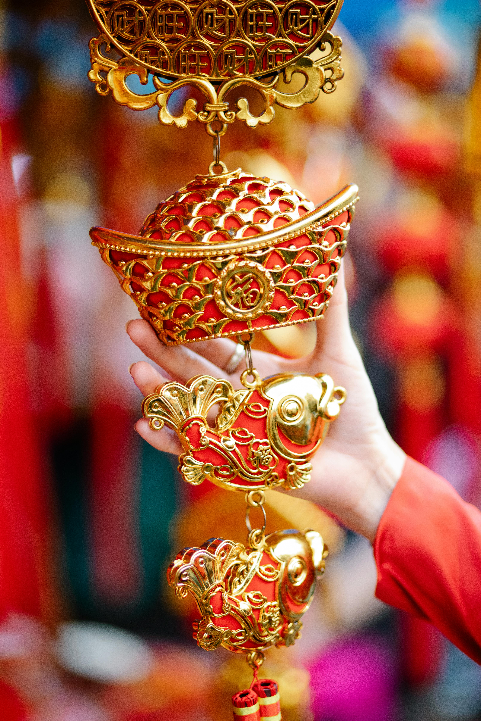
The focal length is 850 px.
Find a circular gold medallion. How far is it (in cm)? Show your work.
Position in the image: (244, 290)
Edge pixels: (223, 312), (265, 268)
Apparent size = √((265 - 223)² + (312 - 268)²) = 61 px
Physical size ≈ 3.0 cm
Distance = focal length × physical size / apparent size = 850 × 3.0 / 61 = 41.8 cm
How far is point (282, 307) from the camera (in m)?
0.426
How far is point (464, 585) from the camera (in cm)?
47.9
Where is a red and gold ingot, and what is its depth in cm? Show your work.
Position in the image: (231, 257)
Edge pixels: (116, 275), (345, 238)
Apparent size = √((345 - 116)² + (275 - 238)²) = 232 px
Physical size ≈ 11.4 cm
Distance = focal length × physical size / apparent size = 850 × 11.4 / 232 = 41.8 cm
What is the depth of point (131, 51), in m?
0.418
